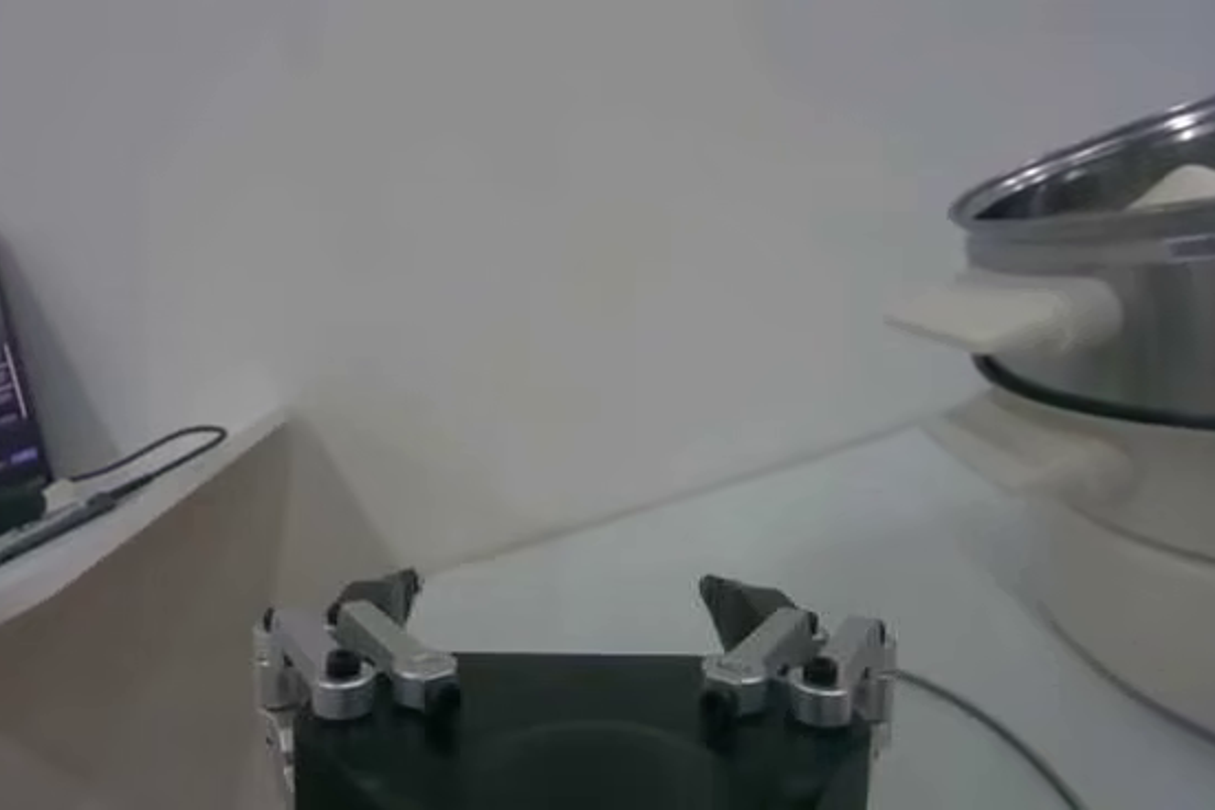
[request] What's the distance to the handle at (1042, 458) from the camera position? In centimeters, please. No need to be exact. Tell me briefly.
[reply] Relative to the camera, the handle at (1042, 458) sits at a depth of 28cm.
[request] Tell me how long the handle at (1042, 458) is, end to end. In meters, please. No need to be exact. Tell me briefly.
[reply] Lengthwise, the handle at (1042, 458) comes in at around 0.08m.
